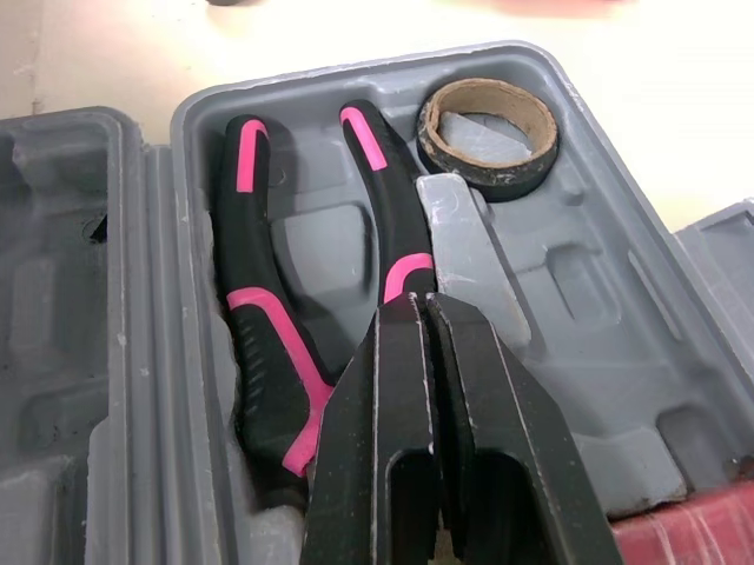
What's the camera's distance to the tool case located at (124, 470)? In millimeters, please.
around 91 mm
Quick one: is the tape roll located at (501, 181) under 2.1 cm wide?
nope
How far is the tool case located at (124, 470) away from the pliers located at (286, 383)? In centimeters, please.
around 3.5 cm
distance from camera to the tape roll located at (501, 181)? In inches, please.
around 5.0 in
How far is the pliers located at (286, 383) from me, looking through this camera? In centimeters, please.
around 10.1 cm
